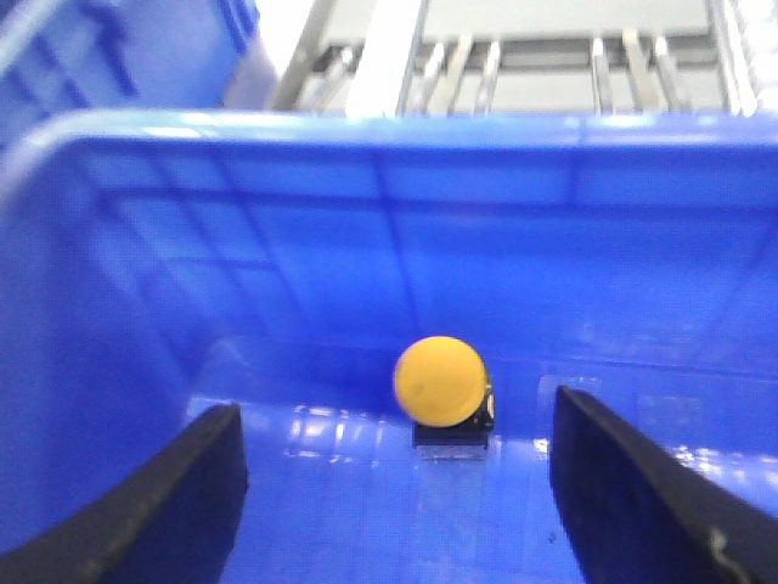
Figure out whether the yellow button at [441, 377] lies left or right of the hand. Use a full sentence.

To bring the tool in line with the yellow button at [441, 377], nudge it right.

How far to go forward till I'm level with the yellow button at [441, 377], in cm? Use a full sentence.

To be level with the yellow button at [441, 377], the gripper must still advance 11.8 centimetres.

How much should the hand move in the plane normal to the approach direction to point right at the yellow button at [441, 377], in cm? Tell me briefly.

It's 1.9 centimetres right and 5.4 centimetres down.

